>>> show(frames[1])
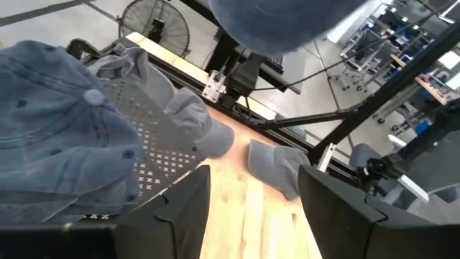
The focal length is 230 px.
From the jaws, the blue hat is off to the left as seen in the photo.
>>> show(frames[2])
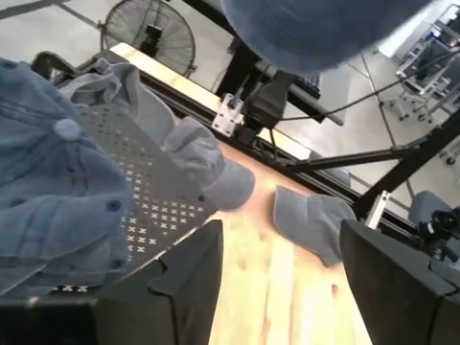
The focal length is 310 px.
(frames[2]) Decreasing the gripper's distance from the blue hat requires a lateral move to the left.
